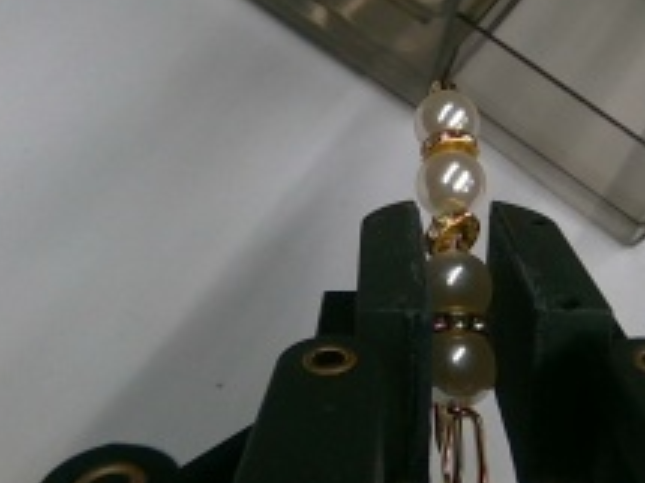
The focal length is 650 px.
Question: please estimate depth for the short pearl earring near x=451, y=277
(Unit: cm) Number only.
Answer: 9.1

Question: distance camera the spot at x=253, y=52
(Unit: cm) Number only.
Answer: 17.8

Question: For this photo, is the spot at x=85, y=247 or the spot at x=430, y=208 closer to the camera?
Answer: spot at x=430, y=208

